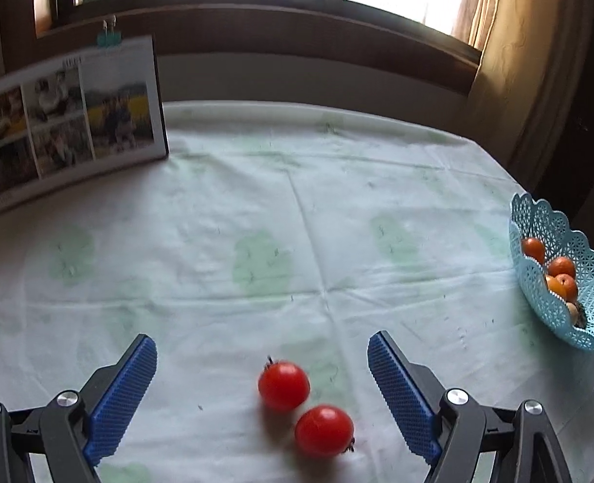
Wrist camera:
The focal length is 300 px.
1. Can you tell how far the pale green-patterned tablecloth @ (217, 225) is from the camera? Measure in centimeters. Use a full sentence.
The camera's distance to the pale green-patterned tablecloth @ (217, 225) comes out to 23.7 cm.
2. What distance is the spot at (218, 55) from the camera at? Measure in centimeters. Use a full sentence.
The estimated depth of the spot at (218, 55) from the camera is 55.4 cm.
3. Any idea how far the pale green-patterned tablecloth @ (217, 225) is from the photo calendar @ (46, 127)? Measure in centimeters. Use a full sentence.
The actual distance between the pale green-patterned tablecloth @ (217, 225) and the photo calendar @ (46, 127) is close to 21.1 cm.
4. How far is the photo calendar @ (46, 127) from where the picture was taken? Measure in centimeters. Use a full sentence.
The camera depth at the photo calendar @ (46, 127) is 20.5 cm.
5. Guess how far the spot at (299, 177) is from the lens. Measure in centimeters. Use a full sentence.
The estimated depth of the spot at (299, 177) from the camera is 30.6 cm.
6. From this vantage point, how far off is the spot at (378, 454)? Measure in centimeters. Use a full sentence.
Seen from the camera, the spot at (378, 454) lies at a depth of 13.2 cm.
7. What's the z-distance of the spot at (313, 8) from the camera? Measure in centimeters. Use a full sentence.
The camera depth at the spot at (313, 8) is 60.4 cm.
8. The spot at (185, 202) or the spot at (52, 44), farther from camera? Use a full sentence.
Comparing how far the spot at (185, 202) and the spot at (52, 44) are from the camera, the farther is the spot at (52, 44).
